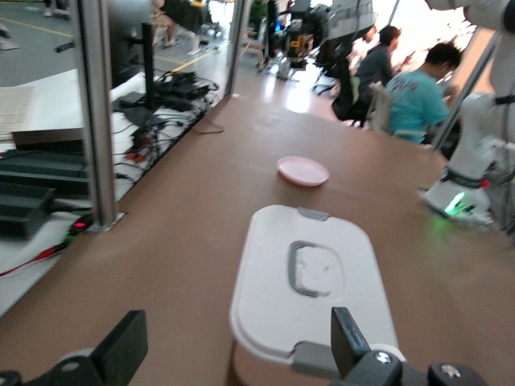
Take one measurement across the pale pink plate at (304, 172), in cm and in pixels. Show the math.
True span: about 18.0 cm
Opposite edges: (277, 162), (326, 179)
Span in pixels = sqrt((326 - 277)^2 + (179 - 162)^2) = 52 px
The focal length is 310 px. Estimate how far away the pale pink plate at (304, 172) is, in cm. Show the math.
Depth = focal length * true span / span in pixels = 310 * 18.0 / 52 = 107.3 cm
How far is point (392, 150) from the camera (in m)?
1.53
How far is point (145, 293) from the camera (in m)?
0.59
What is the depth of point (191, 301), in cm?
59.3
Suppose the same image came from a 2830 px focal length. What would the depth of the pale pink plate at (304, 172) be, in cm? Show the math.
Depth = focal length * true span / span in pixels = 2830 * 18.0 / 52 = 979.6 cm
